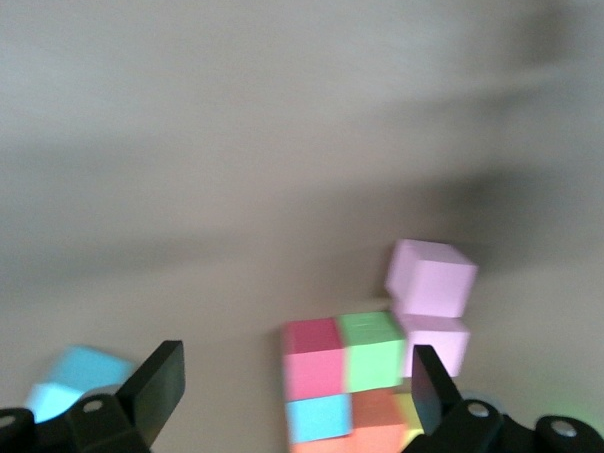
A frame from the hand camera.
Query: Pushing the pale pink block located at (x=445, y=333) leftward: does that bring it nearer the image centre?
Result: yes
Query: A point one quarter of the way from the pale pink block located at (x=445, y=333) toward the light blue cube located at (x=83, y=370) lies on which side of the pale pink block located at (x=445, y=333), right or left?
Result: left
